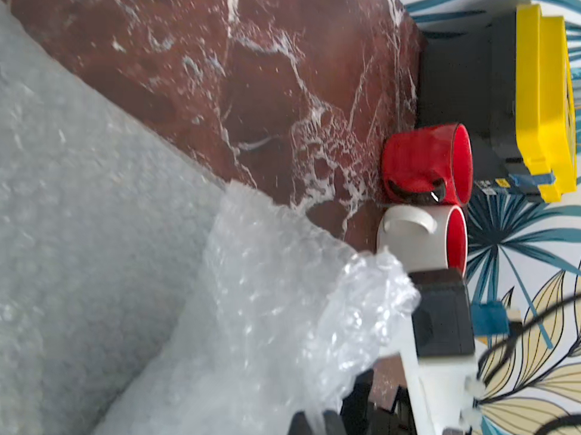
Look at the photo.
Check whether the width of the red mug at (429, 164) is under 20 centimetres.
=> Yes.
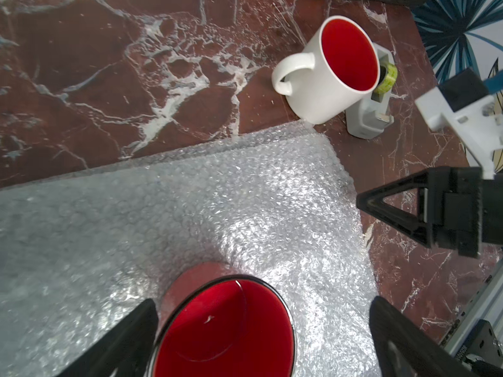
Check whether the width of the mug at (330, 75) is under 3.2 centimetres.
=> No.
